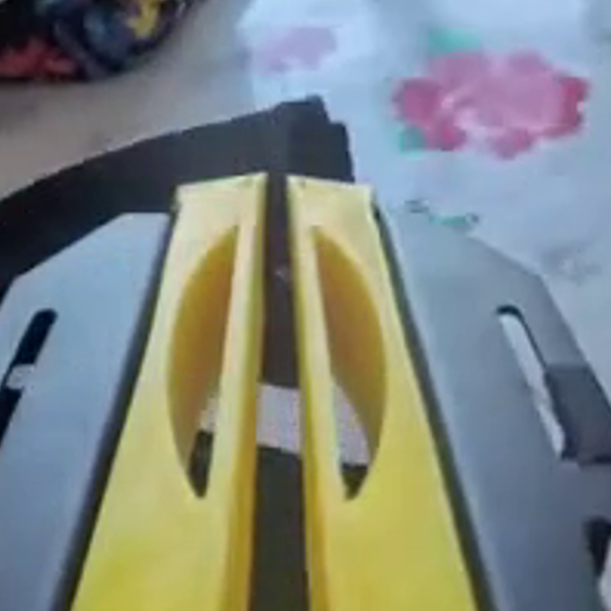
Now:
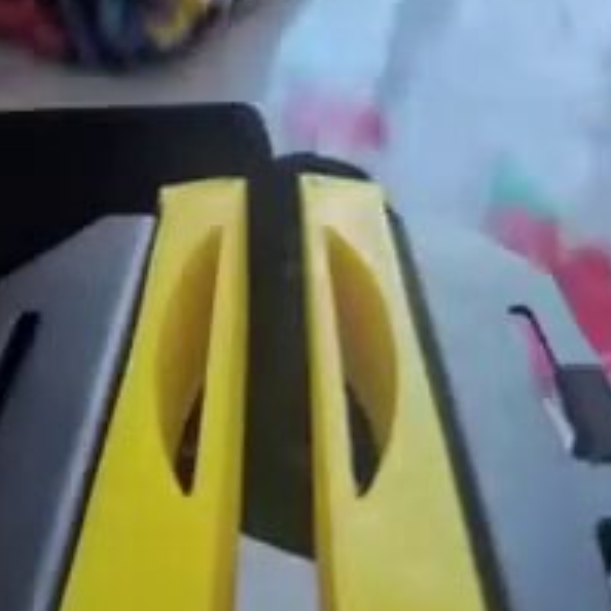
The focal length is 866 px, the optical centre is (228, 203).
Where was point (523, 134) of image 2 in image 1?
[444, 3]
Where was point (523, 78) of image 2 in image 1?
out of view
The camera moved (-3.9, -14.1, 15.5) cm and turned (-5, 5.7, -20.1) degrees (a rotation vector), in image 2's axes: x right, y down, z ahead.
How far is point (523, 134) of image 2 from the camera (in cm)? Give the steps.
In image 1: (444, 3)
Lens distortion: too large to triangulate
Depth ≈ 68.0 cm
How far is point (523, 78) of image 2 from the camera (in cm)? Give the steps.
In image 1: out of view, so can't triangulate
Depth ≈ 73.1 cm
